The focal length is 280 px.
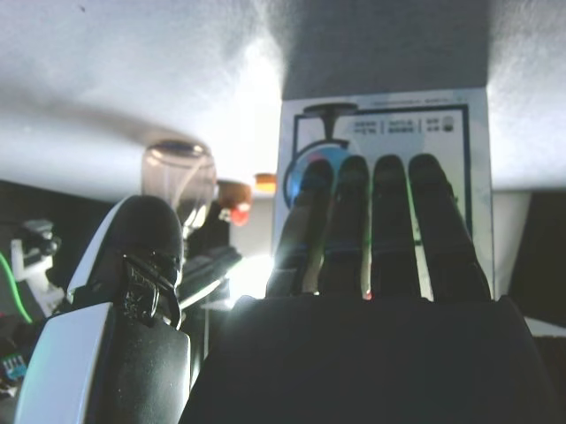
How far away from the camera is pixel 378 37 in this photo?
0.142 m

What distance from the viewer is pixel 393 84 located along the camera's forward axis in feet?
0.597

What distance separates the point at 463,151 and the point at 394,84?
6.2 centimetres

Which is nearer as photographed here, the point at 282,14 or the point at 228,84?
the point at 282,14

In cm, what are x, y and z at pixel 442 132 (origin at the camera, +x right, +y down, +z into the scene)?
(9.2, -5.3, 17.9)

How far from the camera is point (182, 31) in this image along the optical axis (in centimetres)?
14.1

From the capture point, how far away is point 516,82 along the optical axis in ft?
0.571

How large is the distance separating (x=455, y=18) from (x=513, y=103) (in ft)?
0.364

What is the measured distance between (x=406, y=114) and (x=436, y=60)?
1.44 inches

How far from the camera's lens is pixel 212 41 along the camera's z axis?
14.8 cm

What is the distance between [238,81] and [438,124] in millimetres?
136

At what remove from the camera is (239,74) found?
17.8cm

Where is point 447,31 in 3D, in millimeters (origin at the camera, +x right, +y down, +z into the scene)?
(74, -92, 136)

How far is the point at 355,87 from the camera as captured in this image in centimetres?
18.8

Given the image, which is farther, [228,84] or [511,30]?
[228,84]

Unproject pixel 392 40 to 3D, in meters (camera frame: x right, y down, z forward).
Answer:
(0.048, -0.092, 0.144)

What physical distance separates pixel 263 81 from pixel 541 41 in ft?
0.520

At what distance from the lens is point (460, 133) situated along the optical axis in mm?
177

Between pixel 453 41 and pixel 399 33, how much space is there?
0.101ft

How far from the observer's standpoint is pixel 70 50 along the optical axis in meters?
0.155
